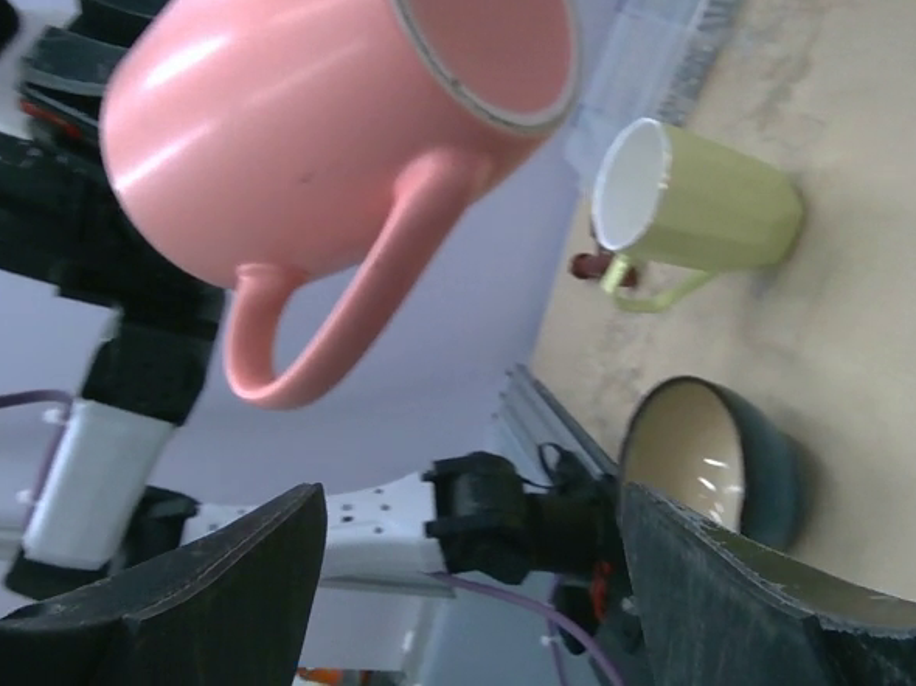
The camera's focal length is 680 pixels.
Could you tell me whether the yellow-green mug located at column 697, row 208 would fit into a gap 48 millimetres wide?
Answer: No.
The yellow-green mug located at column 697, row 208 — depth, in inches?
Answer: About 15.3 inches.
